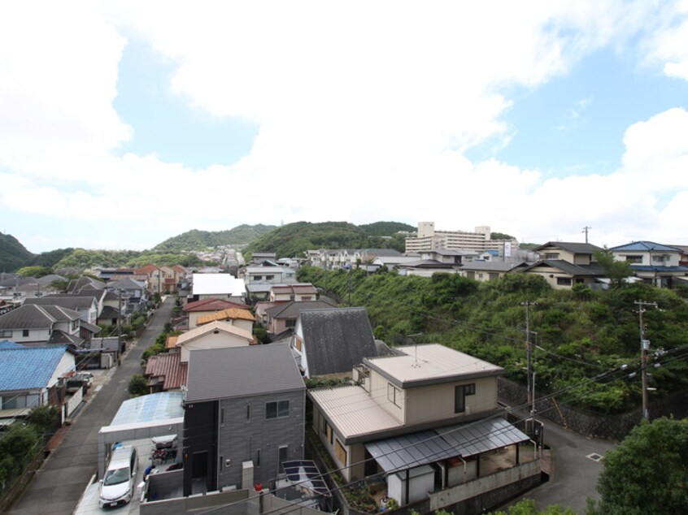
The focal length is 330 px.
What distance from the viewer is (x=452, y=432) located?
1255cm

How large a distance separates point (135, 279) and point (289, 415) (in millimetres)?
50236

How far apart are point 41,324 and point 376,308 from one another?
27995 mm

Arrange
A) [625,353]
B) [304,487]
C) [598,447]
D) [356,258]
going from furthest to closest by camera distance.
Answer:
1. [356,258]
2. [625,353]
3. [598,447]
4. [304,487]

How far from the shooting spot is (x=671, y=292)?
68.3 feet

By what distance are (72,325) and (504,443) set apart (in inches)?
1247

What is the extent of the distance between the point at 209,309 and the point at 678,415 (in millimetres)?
31223

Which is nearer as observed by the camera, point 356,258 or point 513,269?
point 513,269

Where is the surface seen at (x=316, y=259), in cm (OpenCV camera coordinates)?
(-596, 44, 7306)

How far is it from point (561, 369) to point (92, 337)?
35923mm

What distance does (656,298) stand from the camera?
20016 mm

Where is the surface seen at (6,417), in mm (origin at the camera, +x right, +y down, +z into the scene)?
(-15063, 7124, 14898)

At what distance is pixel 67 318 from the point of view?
1040 inches

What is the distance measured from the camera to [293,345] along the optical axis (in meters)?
23.4

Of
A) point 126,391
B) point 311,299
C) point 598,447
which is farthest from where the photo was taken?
point 311,299

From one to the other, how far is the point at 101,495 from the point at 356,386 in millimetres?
10160

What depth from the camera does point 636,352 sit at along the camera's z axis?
17500 millimetres

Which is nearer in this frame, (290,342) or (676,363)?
(676,363)

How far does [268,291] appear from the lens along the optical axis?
45.7m

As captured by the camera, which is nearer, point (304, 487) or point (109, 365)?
point (304, 487)

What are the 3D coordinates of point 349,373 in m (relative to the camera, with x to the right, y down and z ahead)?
(0.30, 6.54, 18.88)

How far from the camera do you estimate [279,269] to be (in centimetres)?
5191

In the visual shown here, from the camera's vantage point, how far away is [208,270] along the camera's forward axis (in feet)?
223
